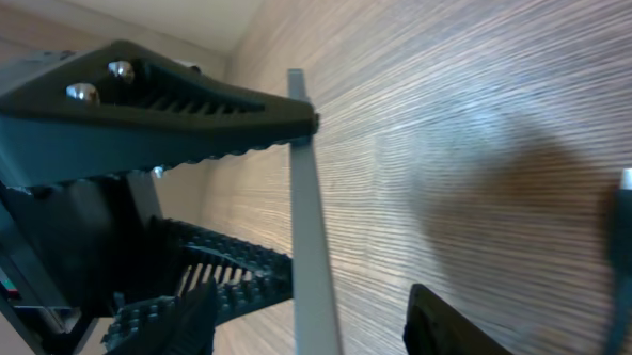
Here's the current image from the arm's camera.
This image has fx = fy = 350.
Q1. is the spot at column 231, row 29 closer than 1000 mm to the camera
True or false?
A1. True.

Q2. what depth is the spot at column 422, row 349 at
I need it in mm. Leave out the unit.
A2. 84

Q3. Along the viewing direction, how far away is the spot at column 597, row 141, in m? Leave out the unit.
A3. 0.121

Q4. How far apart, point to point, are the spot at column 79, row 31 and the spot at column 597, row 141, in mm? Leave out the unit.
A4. 872

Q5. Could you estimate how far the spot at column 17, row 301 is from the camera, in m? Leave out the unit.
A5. 0.102

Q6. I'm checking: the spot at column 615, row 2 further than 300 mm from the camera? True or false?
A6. False.

